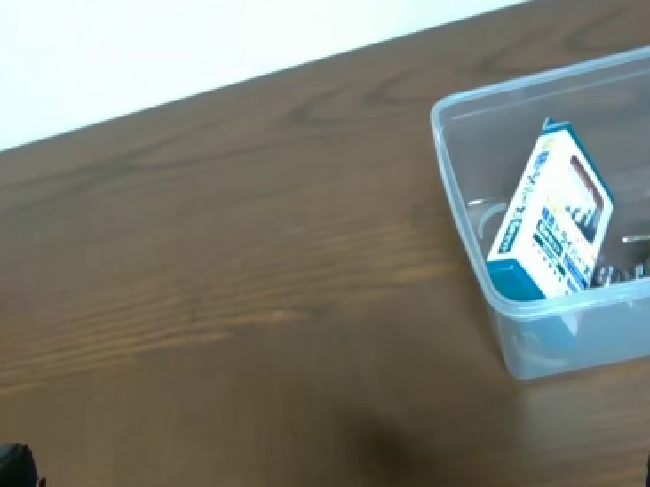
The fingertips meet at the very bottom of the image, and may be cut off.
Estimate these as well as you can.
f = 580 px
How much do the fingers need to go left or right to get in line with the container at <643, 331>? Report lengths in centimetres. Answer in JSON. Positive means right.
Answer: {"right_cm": 15.8}
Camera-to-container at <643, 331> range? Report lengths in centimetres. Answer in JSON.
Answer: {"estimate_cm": 32.3}
